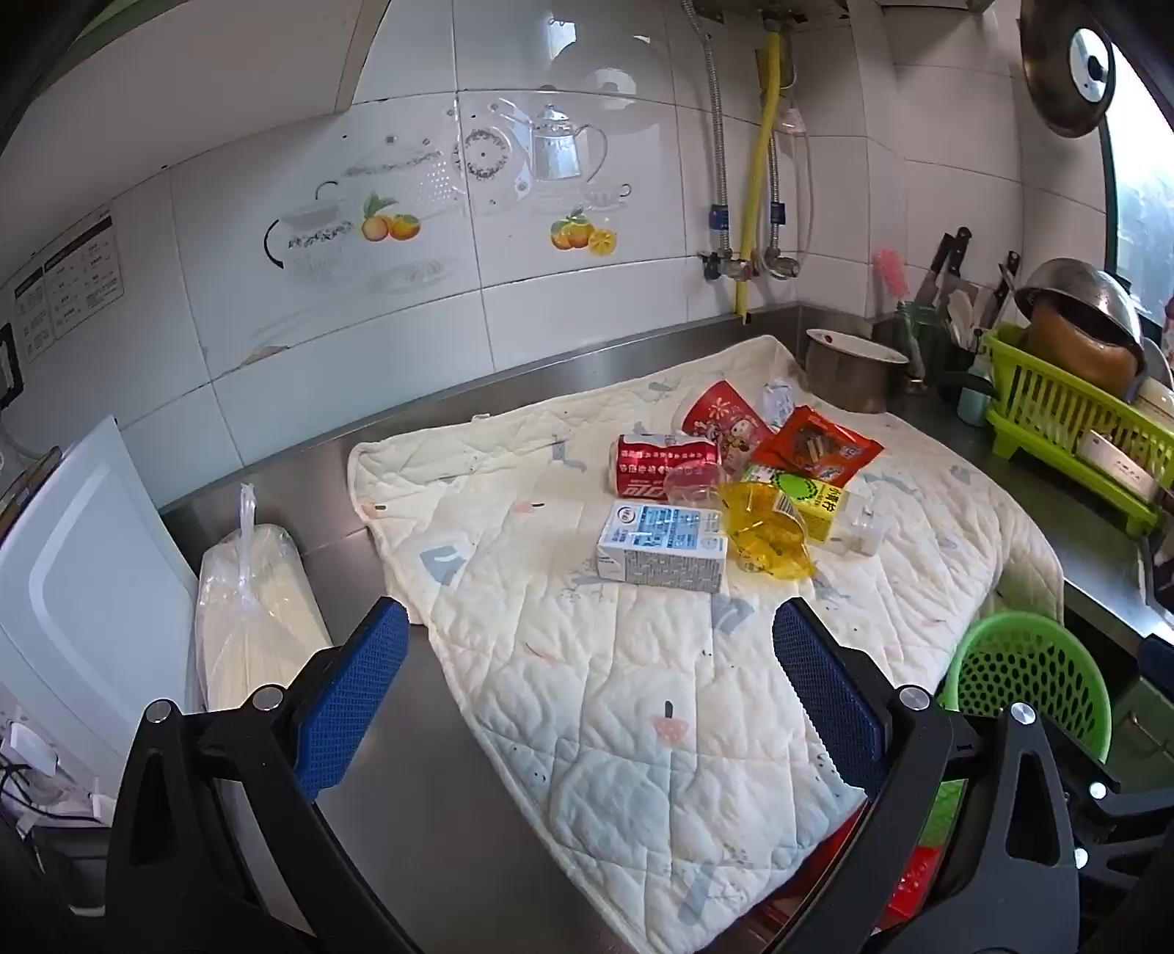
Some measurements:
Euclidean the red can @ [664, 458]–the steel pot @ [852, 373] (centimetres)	38.2
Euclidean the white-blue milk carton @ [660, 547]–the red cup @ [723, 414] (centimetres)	18.4
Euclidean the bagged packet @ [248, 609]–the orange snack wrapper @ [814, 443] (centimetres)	52.5
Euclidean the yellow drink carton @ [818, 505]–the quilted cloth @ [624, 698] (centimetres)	24.3
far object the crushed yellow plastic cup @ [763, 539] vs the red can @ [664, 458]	red can
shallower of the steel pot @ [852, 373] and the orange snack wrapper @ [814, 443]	orange snack wrapper
